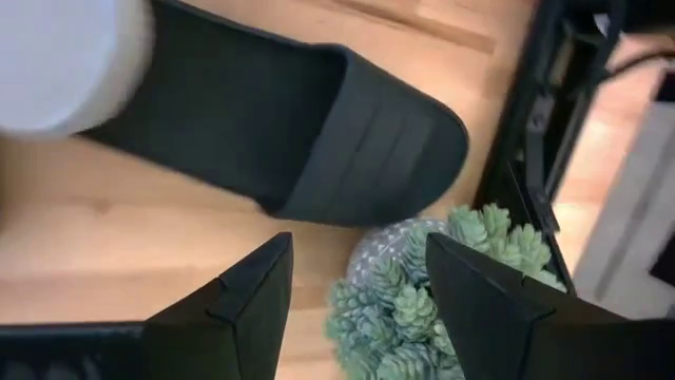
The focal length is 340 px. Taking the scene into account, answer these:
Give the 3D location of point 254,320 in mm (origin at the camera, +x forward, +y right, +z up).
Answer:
(69, -16, -26)

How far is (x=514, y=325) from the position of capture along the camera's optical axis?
0.210 feet

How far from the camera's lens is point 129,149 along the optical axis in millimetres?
184

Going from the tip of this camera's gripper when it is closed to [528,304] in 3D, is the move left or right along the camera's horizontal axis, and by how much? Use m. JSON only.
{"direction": "right", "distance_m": 0.025}

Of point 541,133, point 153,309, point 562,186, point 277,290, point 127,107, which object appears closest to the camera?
point 277,290

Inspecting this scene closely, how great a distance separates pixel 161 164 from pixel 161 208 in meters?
0.027

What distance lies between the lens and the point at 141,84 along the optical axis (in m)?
0.176

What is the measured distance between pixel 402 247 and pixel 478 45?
0.152 metres

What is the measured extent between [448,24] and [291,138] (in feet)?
0.425

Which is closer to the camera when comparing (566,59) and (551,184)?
(566,59)

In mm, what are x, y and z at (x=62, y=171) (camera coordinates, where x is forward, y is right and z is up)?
(177, -142, 10)

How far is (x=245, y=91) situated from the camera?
0.195m

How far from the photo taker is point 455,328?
88mm

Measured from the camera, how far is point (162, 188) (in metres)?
0.198

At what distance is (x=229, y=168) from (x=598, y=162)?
351mm

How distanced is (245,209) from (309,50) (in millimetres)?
105

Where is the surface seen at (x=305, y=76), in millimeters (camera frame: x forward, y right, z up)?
(203, -18, 67)

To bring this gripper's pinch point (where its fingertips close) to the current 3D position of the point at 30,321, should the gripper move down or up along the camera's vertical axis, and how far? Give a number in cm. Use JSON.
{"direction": "down", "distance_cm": 5.7}

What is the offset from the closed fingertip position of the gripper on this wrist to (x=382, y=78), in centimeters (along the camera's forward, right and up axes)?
(8.8, 1.6, 8.3)

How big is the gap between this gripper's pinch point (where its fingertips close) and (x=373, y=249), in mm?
124

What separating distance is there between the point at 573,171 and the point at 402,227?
0.210 meters

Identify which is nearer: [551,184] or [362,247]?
[362,247]

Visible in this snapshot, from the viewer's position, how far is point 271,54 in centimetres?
19.2

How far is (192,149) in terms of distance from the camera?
0.642 ft

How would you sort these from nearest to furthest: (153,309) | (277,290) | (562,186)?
(277,290)
(153,309)
(562,186)

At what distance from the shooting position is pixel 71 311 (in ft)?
0.667

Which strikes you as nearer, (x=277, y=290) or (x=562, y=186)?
(x=277, y=290)
